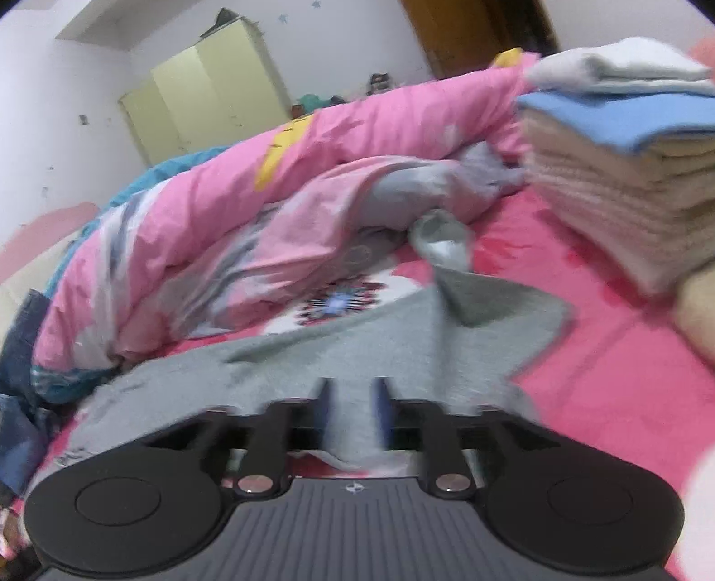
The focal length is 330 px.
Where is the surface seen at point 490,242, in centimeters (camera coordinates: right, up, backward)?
(18.7, 6.9, -44.8)

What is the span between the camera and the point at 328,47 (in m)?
1.905

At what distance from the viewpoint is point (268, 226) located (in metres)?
0.503

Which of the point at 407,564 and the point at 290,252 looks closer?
the point at 407,564

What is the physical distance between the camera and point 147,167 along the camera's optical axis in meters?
1.883

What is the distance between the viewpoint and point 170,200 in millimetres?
481

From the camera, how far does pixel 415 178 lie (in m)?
0.407

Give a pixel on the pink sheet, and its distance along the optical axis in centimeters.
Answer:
[607,357], 21.9 centimeters

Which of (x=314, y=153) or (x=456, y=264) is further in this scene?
(x=314, y=153)

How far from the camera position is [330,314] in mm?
458

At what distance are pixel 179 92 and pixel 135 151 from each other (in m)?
0.506

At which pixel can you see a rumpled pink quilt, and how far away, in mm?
(222, 213), 499 mm

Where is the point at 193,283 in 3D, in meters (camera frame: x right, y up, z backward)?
(-0.279, 0.014, -0.529)

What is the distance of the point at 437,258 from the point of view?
1.043 feet

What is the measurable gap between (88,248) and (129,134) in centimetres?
195.6

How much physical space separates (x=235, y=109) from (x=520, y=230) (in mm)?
1982

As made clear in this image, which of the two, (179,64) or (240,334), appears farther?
(179,64)

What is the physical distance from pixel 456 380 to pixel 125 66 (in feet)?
9.793

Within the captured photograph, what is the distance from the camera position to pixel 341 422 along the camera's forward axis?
0.273 meters
